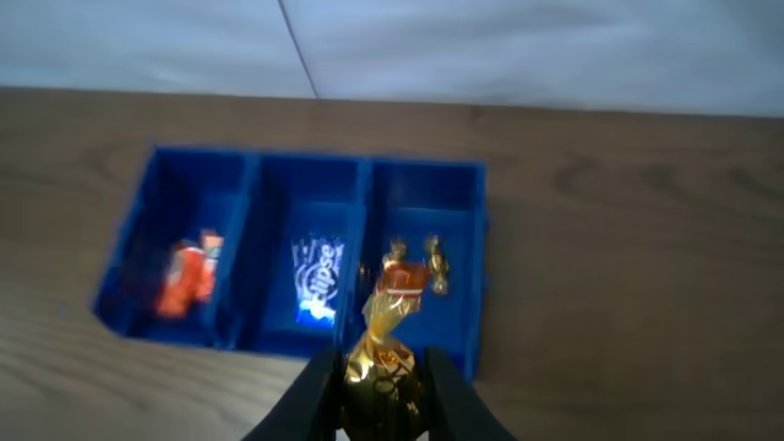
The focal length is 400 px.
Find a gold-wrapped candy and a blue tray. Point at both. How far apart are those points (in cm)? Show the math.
Gold-wrapped candy: pixel (382, 385), depth ≈ 7.9 cm
Blue tray: pixel (271, 197), depth ≈ 37.0 cm
Offset in the image plane ≈ 12.2 cm
Depth offset = 37.0 - 7.9 = 29.1 cm
Distance = √(offset in the image plane² + depth offset²) = √(12.2² + 29.1²) = 31.6 cm
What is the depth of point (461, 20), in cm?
32.5
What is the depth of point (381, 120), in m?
0.453
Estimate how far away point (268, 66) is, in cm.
40.4
